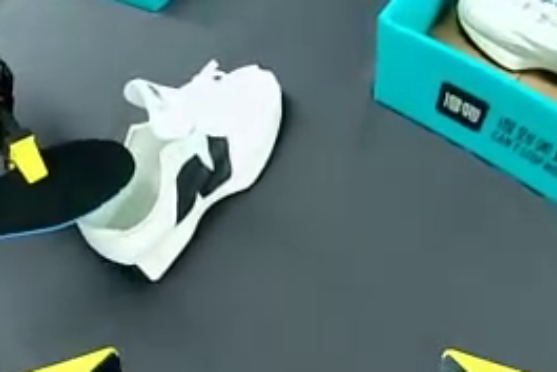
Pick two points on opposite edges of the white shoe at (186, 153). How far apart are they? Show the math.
Physical size ≈ 25.2 cm
Edge pixels: (145, 273), (217, 65)
Size in pixels = √((217 − 145)² + (273 − 65)²) = 220 px
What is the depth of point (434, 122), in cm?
49.6
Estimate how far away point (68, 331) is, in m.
0.476
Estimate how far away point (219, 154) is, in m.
0.475
